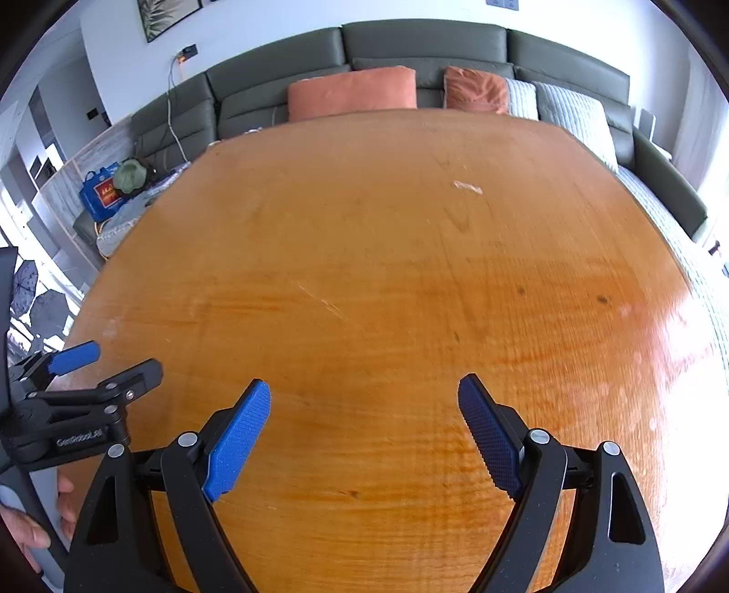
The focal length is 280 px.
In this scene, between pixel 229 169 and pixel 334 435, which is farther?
pixel 229 169

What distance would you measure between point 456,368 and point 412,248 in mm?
90

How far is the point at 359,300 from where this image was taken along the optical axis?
167 mm

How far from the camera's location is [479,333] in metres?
0.150

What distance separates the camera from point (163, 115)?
1.089 meters

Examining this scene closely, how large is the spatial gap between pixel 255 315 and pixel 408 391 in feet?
0.342

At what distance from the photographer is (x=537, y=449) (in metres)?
0.062

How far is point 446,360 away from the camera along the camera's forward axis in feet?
0.466

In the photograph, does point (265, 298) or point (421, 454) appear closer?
point (421, 454)

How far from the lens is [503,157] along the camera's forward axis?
0.889 feet

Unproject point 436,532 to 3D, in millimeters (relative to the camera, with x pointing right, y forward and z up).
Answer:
(31, 89, -98)

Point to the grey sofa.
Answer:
(423,41)

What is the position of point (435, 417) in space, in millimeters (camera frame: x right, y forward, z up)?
(34, 123, -53)

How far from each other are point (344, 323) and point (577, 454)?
13.2cm

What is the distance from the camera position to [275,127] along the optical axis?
45.0 centimetres

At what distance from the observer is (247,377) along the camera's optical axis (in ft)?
0.474

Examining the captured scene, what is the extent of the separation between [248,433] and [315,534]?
0.194 ft

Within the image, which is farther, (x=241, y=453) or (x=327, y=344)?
(x=327, y=344)
